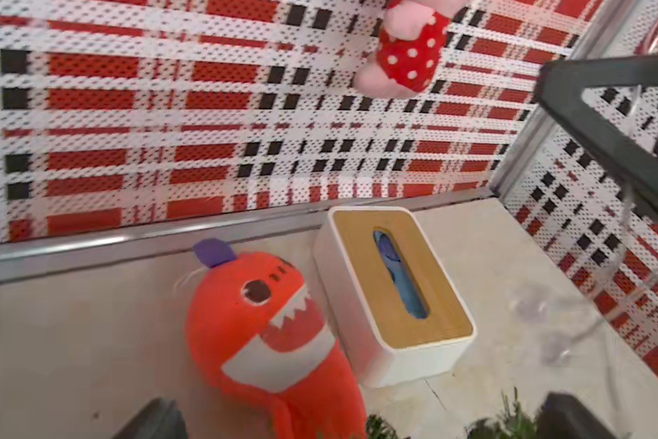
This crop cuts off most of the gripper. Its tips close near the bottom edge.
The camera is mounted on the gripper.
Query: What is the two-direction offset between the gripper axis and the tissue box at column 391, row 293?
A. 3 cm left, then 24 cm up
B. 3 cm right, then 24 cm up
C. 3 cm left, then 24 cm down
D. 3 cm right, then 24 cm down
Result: D. 3 cm right, then 24 cm down
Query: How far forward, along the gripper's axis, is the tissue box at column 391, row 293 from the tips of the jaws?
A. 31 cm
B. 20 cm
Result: A. 31 cm
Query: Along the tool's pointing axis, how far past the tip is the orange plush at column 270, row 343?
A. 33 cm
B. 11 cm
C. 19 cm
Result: C. 19 cm
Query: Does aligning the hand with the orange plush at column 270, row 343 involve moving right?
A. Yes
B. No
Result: B. No
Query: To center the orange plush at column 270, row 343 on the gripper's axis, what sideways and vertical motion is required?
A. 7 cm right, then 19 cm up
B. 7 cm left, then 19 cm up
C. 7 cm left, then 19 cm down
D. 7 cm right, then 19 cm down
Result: C. 7 cm left, then 19 cm down
